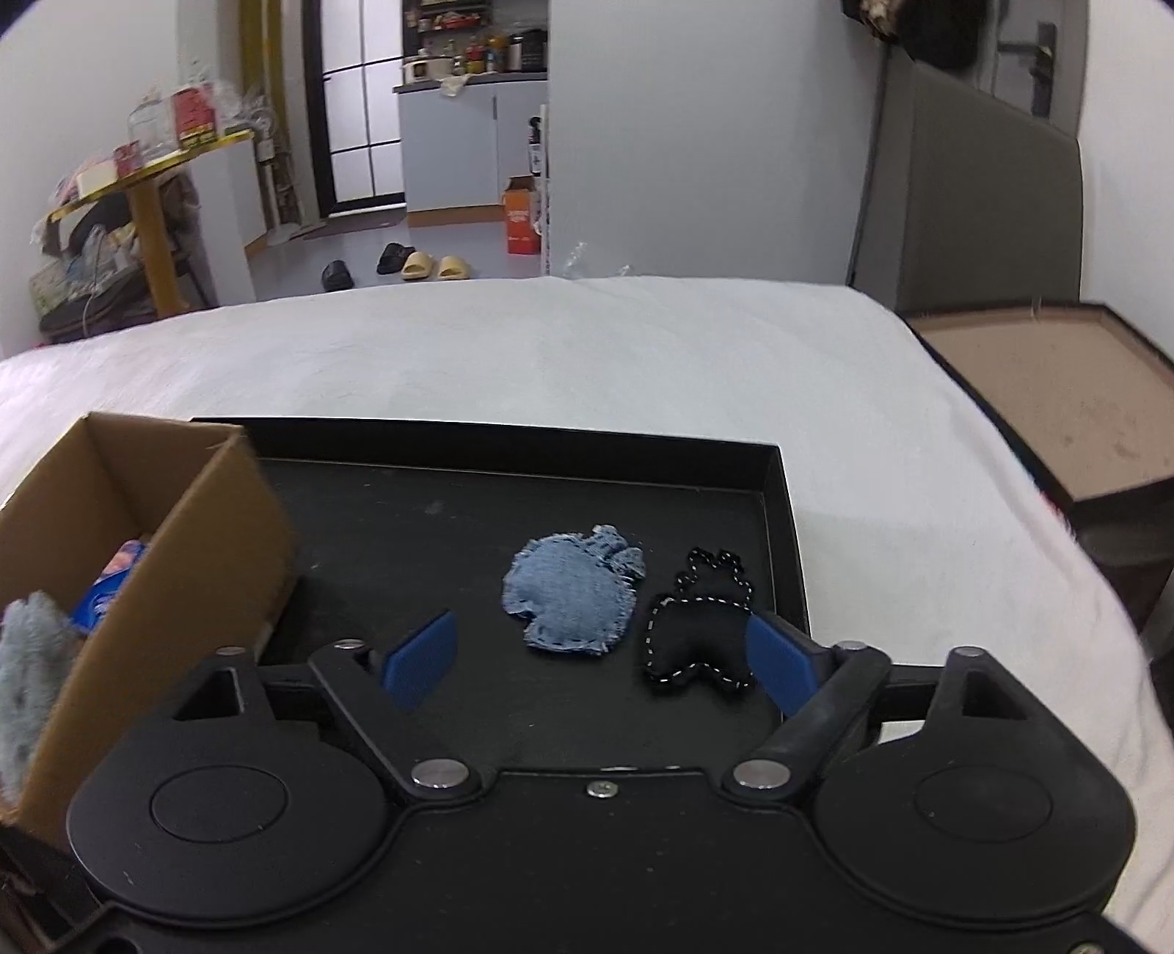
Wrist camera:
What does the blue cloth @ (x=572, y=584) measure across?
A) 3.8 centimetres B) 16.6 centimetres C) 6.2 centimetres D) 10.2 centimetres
C)
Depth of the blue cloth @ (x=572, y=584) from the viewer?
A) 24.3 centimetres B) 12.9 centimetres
A)
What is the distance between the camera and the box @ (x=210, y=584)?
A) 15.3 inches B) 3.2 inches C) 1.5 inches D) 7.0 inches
D)
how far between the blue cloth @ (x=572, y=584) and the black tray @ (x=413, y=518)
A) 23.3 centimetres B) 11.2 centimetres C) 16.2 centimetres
B)
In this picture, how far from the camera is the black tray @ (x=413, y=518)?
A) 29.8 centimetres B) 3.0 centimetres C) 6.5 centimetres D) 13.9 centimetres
A)
